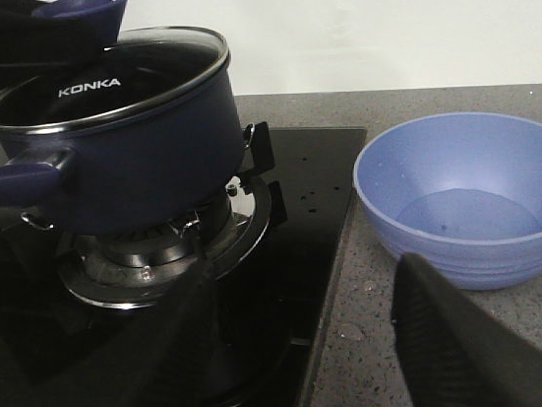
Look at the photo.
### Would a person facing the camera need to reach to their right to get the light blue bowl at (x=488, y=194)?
no

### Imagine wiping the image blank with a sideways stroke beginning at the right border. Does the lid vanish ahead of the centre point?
no

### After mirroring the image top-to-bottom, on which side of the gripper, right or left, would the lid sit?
left

